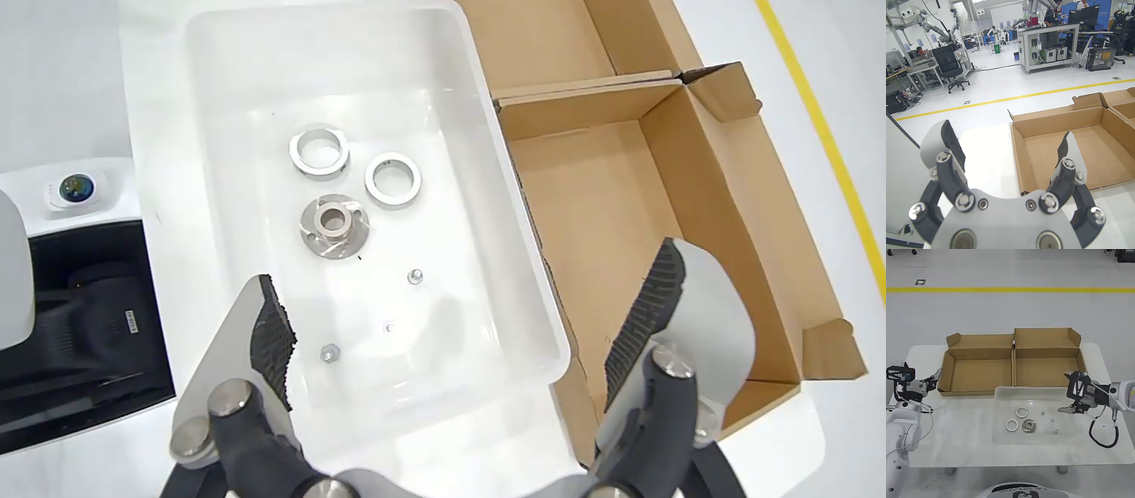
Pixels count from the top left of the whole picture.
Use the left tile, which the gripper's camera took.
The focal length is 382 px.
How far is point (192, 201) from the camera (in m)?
0.309
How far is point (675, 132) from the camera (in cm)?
39.8
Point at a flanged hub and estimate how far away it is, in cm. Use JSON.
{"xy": [331, 227], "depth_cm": 32.0}
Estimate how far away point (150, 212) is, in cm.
30.0
